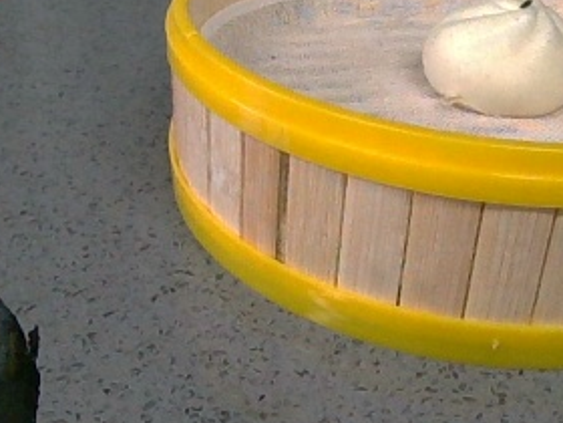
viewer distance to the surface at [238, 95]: 21.2 centimeters
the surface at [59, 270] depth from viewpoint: 24.6 centimeters
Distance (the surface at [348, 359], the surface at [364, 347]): 0.7 centimeters
